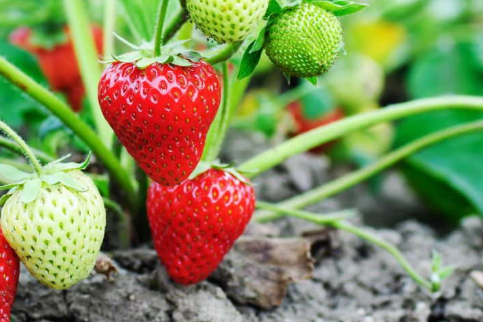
[INFO] true width of the strawberry stem at (355, 232): 0.003 m
[INFO] farther object (the green unripe strawberry at (57, 230) | the strawberry stem at (355, 232)): the strawberry stem
[INFO] distance camera to the curved stem at (367, 122): 0.373 m
